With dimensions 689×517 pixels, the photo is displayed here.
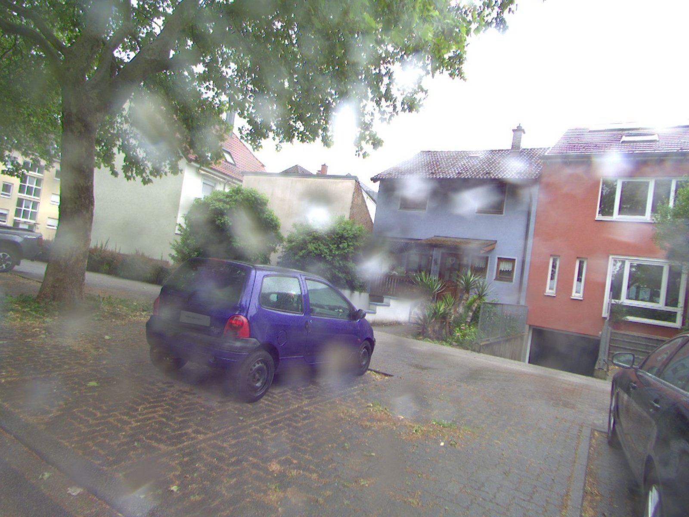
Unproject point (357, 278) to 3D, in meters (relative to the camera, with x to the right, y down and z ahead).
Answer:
(0.53, 0.78, 17.71)

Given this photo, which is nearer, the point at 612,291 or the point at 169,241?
the point at 612,291

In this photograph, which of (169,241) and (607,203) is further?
(169,241)

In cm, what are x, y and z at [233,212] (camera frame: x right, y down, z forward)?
(-464, -185, 1798)

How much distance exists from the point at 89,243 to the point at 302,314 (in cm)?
548

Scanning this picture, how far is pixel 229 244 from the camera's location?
1815cm

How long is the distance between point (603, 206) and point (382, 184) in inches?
372

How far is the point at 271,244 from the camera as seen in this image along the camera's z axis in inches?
791

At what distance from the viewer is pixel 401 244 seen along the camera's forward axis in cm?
2049

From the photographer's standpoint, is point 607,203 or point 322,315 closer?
point 322,315

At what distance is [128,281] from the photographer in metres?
16.6

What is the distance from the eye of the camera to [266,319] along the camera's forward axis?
182 inches

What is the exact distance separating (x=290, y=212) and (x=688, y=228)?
17336mm

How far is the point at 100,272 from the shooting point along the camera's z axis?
18989 millimetres

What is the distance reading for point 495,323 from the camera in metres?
11.6

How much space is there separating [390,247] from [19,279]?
14240 millimetres

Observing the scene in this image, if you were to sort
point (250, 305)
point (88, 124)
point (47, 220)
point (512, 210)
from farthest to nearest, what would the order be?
point (47, 220) > point (512, 210) > point (88, 124) > point (250, 305)

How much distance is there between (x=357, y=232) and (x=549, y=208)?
7.66 metres

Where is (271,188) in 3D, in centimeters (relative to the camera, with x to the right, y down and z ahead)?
(-398, -366, 2351)

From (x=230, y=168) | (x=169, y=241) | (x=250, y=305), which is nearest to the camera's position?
(x=250, y=305)

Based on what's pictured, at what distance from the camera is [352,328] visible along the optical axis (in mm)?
6126

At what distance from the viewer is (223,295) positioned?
4.74m

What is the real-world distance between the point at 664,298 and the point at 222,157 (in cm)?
1499
